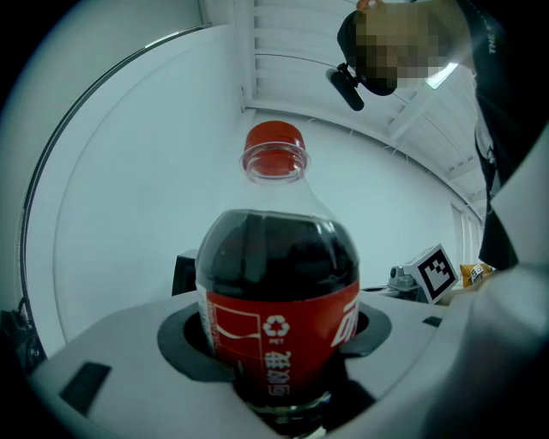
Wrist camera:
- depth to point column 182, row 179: 27 inches
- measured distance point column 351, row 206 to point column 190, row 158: 56 inches
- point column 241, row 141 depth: 47 inches
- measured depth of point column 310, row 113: 48 inches
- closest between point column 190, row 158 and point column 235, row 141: point column 190, row 158
